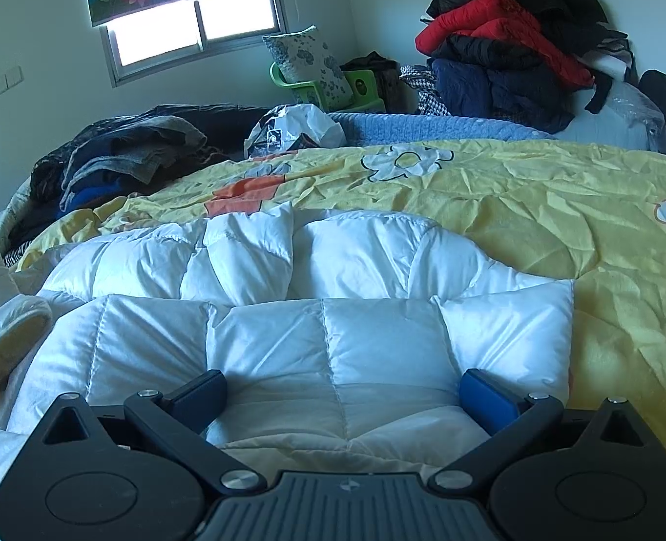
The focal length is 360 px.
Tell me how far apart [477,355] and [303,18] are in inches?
99.51

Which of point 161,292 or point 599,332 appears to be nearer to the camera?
point 599,332

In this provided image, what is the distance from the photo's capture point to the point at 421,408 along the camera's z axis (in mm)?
131

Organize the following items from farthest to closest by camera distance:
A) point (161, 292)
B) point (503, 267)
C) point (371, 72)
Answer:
point (371, 72) > point (161, 292) > point (503, 267)

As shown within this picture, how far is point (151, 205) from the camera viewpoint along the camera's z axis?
44.6 centimetres

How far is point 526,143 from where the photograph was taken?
1.243 feet

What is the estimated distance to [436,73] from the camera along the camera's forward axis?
116.1cm

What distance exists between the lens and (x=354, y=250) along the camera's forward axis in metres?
0.20

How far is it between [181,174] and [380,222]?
1.613 feet

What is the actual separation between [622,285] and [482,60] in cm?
114.3

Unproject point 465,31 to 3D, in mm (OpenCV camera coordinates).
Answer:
(468, -879, 1061)

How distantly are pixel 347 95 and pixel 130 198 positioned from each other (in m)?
1.66

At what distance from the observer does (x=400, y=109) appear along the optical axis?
2.06 meters

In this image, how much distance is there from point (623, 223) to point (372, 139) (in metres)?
0.46

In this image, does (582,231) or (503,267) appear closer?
(503,267)

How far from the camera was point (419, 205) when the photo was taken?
0.29 metres

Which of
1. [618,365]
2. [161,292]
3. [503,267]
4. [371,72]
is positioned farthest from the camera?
[371,72]

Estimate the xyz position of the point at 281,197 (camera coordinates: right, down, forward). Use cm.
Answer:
(-5.3, -7.5, 37.1)

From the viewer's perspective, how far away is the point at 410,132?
54.1cm

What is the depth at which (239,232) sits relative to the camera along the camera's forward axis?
21.5cm

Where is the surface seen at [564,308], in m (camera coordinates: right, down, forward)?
(0.099, 0.015, 0.134)

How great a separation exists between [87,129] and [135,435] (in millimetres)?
1065

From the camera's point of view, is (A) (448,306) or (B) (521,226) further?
(B) (521,226)
